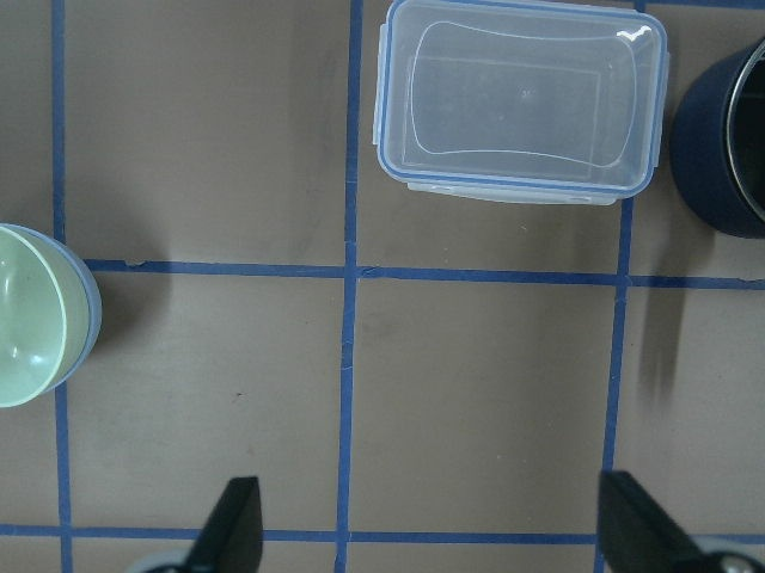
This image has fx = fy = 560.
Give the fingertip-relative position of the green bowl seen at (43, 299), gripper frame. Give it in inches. left: 11.6; up: 0.6; forward: 11.8
